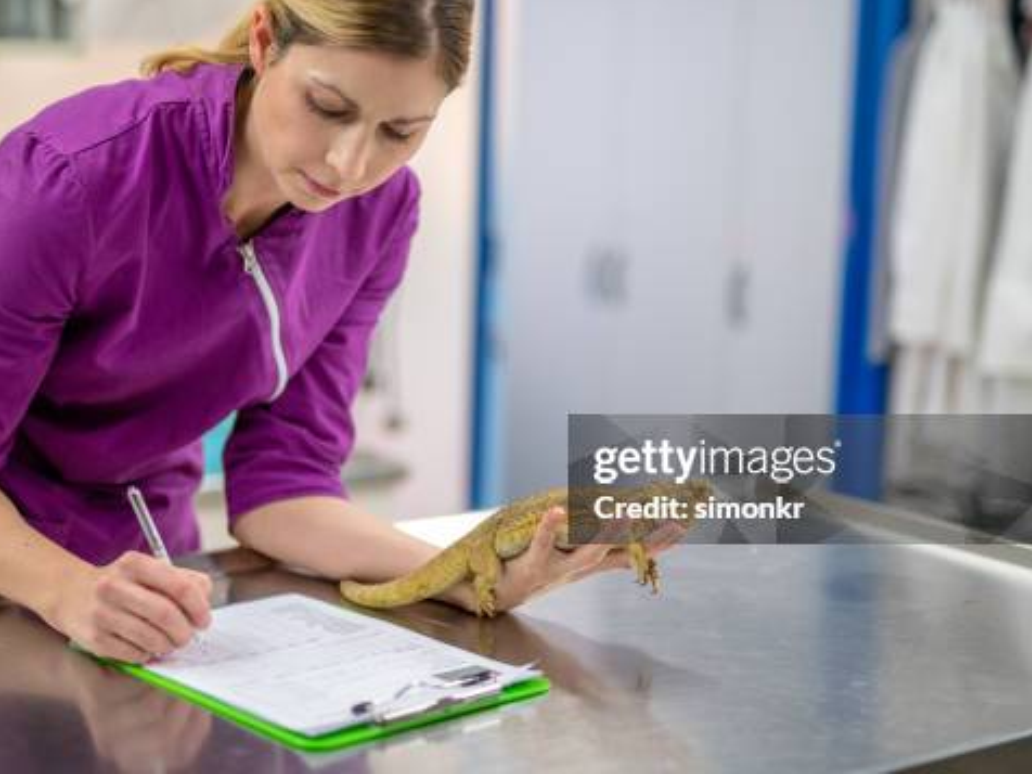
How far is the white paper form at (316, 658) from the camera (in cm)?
139.9
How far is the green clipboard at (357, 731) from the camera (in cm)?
127.1
